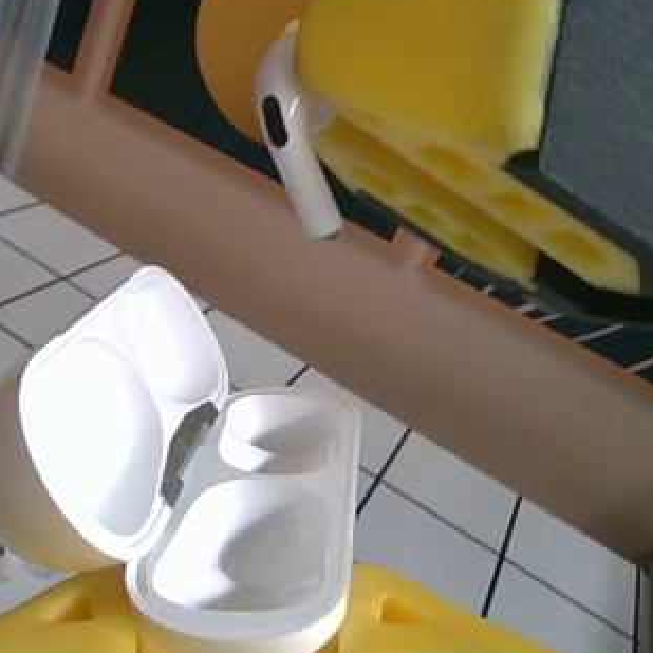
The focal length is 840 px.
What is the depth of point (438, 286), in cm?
71.9
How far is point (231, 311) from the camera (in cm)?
80.8
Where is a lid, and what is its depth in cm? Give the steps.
Location: (70, 446)
Edges: (40, 350), (170, 513)
Apparent size = √((170 − 40)² + (513 − 350)²) = 208 px
Actual size ≈ 2.2 cm
Distance from the camera = focal length × actual size ÷ apparent size = 840 × 2.2 ÷ 208 = 8.9 cm
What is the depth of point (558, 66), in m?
0.107
